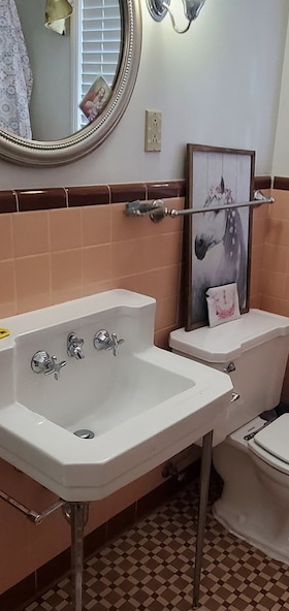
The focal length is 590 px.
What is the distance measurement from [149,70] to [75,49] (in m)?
0.27

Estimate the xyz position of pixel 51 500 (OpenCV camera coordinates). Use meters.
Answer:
(-0.27, 0.57, 1.69)

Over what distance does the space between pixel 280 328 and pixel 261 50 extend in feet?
3.16

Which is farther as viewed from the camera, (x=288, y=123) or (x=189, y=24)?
(x=288, y=123)

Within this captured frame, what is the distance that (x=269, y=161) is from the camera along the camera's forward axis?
228 cm

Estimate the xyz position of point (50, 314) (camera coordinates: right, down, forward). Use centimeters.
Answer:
(-23, 3, 149)

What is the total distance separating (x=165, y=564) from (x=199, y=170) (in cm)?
128

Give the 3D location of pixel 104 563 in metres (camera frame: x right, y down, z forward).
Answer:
(-0.13, 0.84, 1.89)

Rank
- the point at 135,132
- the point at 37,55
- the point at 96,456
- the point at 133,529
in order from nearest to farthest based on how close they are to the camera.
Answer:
the point at 96,456 < the point at 37,55 < the point at 135,132 < the point at 133,529

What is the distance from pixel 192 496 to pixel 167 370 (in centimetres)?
95

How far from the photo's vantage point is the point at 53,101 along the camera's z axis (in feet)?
4.76

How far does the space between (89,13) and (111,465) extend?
3.57 feet

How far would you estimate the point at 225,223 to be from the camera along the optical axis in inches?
80.9

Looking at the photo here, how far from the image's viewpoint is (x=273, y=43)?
6.98 ft

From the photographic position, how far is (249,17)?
199 cm

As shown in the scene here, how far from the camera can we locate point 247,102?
2079 millimetres

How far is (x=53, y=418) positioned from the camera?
1.48 metres

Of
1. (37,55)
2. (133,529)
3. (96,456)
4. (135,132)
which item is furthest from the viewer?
(133,529)

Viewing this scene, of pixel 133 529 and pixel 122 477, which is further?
pixel 133 529

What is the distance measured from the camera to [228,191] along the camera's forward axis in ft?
6.72

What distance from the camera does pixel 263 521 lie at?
1.99 metres

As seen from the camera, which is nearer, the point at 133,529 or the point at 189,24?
the point at 189,24

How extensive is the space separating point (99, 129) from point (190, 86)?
444 mm
